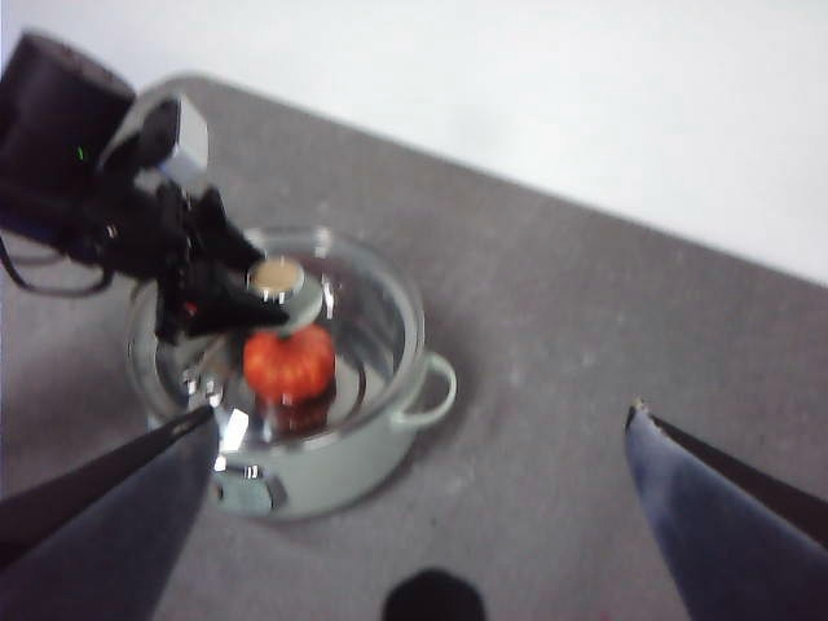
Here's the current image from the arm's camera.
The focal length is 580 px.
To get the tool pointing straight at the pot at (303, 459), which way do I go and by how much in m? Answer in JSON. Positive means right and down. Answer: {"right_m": -0.088, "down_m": 0.185}
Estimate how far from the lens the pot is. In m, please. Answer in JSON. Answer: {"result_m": 0.427}
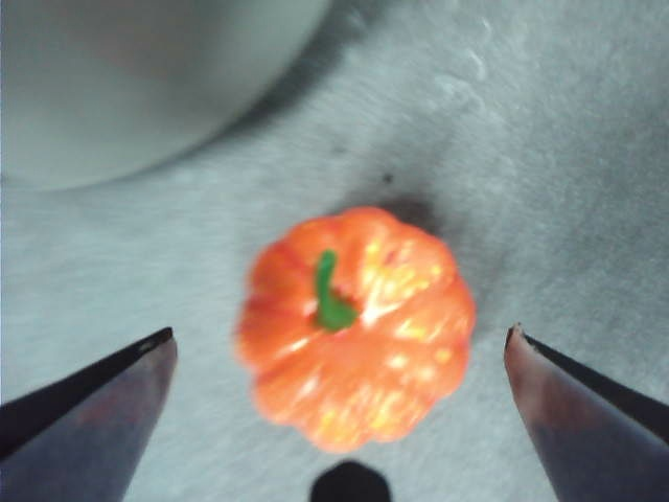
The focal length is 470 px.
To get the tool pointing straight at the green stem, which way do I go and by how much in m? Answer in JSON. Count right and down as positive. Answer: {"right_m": -0.002, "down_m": -0.001}
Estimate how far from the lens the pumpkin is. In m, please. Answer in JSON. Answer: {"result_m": 0.147}
